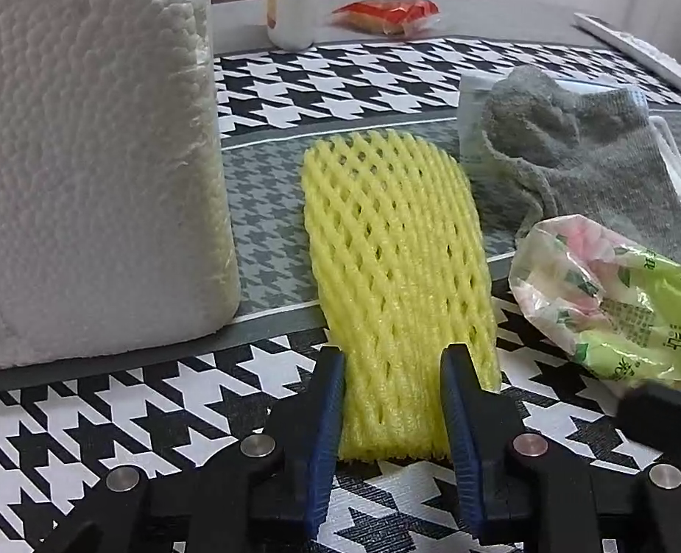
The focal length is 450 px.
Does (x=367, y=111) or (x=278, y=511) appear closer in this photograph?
(x=278, y=511)

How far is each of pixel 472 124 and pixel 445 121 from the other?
0.08m

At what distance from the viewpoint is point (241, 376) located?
0.14 meters

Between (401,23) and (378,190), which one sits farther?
(401,23)

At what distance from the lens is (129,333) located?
5.04 inches

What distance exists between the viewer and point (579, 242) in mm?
127

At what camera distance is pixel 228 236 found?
0.12 metres

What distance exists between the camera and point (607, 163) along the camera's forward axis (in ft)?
0.51

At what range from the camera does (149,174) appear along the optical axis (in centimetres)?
9.2

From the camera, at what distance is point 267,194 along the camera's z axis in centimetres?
19.2

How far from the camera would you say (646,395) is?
0.272 ft

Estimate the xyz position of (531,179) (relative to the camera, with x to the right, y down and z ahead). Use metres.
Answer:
(0.073, -0.037, 0.160)

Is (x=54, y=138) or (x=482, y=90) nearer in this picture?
(x=54, y=138)

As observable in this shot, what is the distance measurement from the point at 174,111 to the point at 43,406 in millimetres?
106

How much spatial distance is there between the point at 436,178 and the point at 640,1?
1.91m

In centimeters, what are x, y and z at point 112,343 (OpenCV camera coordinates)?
(-7.2, 2.2, 13.0)

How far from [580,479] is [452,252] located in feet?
0.29
